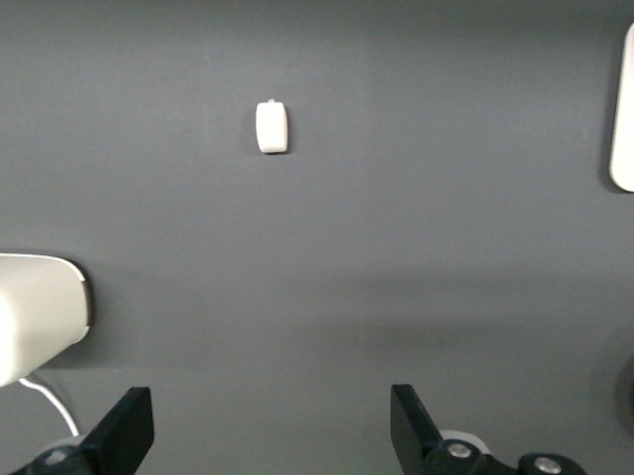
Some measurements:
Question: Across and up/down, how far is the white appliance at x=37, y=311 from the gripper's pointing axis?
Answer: 30.2 centimetres to the left / 3.0 centimetres down

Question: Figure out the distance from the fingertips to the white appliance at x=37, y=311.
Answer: 43.9 centimetres

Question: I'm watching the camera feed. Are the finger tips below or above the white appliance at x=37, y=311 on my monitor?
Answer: below

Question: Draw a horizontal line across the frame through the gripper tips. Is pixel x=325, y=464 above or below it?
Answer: below

